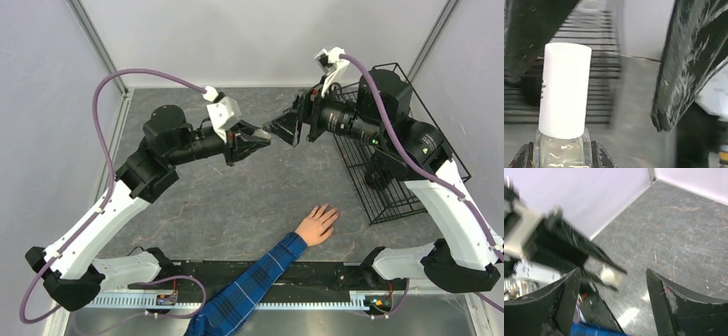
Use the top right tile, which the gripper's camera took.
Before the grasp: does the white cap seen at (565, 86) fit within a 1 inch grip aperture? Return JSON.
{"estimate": true}

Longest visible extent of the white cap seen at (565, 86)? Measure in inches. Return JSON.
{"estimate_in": 1.3}

